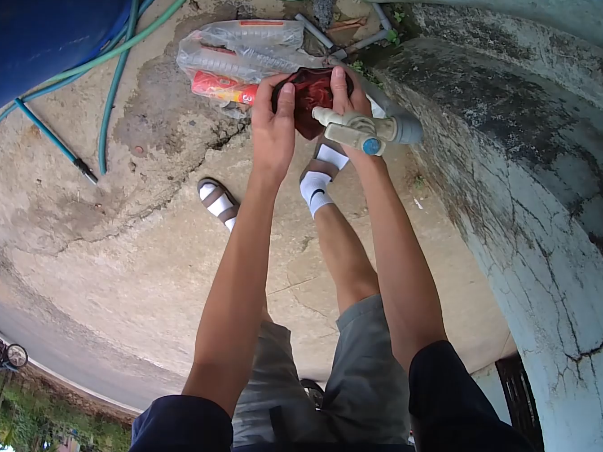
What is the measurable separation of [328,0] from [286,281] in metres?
1.13

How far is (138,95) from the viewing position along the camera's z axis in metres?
0.69

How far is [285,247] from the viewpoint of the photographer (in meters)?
1.11

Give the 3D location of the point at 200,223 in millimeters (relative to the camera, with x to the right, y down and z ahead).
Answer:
(-390, -7, 1015)

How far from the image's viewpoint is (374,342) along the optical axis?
1.416 feet

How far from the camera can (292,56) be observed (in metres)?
0.65

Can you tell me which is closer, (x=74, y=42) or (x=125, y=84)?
(x=74, y=42)

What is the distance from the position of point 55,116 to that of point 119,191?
418 mm

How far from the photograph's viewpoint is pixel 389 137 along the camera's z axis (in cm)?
27.9

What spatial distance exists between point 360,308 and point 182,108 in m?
0.75

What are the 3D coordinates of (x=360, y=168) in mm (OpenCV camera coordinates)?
(80, -75, 359)

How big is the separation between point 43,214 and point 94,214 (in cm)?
38.9

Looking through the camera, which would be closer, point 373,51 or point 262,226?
point 262,226

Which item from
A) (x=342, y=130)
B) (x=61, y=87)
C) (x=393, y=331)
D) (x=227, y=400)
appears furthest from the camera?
(x=61, y=87)

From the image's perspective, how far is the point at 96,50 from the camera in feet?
1.68

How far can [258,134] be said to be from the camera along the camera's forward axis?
0.33 meters

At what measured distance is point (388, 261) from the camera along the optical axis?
329 millimetres

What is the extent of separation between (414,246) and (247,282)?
0.21m

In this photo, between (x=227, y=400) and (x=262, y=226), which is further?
(x=262, y=226)

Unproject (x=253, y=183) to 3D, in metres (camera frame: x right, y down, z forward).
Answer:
(-0.057, -0.050, 0.322)

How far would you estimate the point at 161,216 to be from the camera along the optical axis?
3.235 ft

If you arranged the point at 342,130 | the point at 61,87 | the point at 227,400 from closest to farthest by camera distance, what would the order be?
the point at 342,130, the point at 227,400, the point at 61,87

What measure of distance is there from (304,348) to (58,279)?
1805 mm
